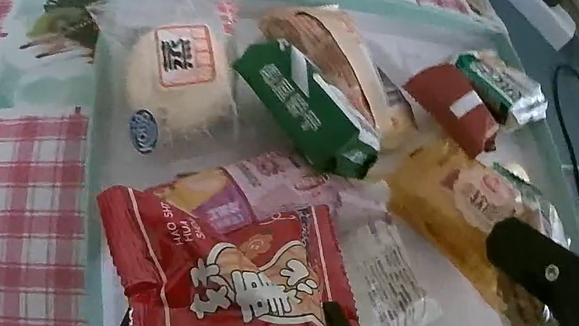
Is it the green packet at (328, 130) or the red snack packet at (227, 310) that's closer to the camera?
the red snack packet
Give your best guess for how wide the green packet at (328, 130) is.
0.028m, roughly.
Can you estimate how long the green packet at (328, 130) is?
0.078m, roughly.
